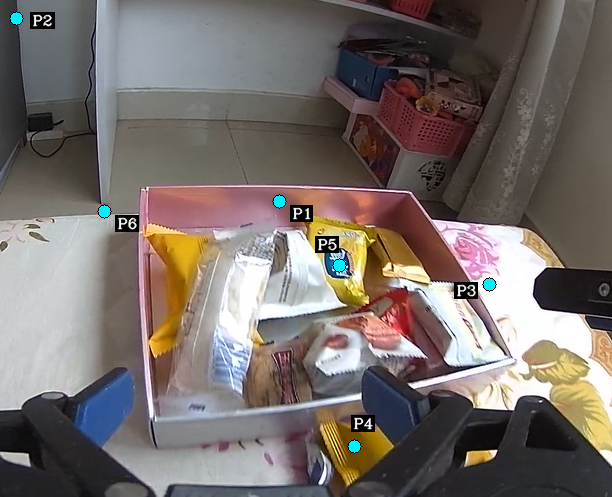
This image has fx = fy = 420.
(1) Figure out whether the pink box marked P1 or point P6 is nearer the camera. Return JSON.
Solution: {"result": "pink box marked P1"}
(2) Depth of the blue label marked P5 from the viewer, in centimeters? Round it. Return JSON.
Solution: {"result_cm": 33}
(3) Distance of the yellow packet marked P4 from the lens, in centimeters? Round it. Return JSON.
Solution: {"result_cm": 22}
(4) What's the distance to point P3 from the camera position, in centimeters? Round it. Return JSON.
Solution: {"result_cm": 41}
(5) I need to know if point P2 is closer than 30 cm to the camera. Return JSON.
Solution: {"result": false}
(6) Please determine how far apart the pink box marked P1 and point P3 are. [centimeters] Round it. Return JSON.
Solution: {"result_cm": 24}
